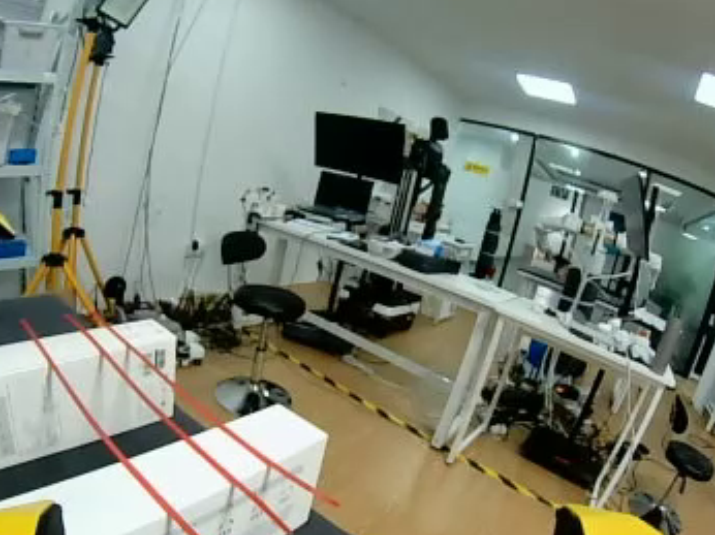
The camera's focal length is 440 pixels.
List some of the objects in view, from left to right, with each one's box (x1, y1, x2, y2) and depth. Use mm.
white storage bin: [0, 21, 64, 72]; 1282 mm
black stool: [215, 231, 306, 415]; 2081 mm
white desk: [258, 221, 515, 448]; 1718 mm
black monitor: [314, 112, 405, 184]; 2363 mm
black monitor: [314, 171, 372, 215]; 2587 mm

